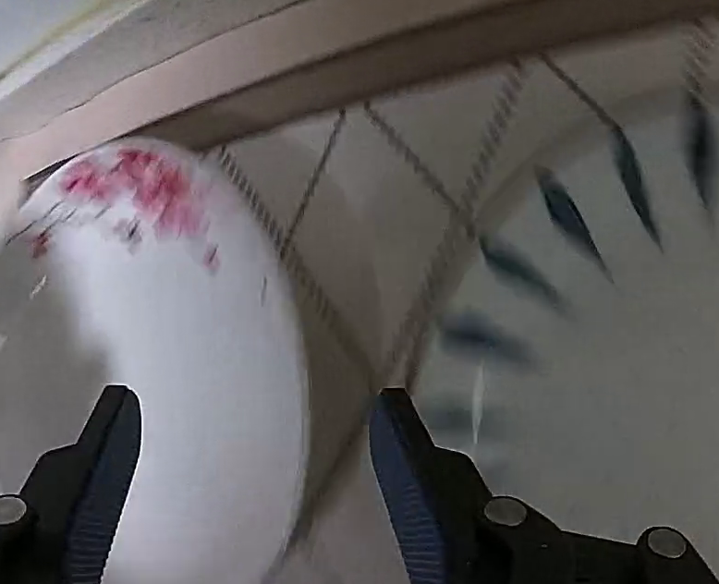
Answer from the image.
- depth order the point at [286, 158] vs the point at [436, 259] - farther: The point at [286, 158]
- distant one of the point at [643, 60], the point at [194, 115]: The point at [194, 115]
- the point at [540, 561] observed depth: 7.0 cm
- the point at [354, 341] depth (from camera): 22.4 cm
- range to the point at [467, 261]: 20.8 cm
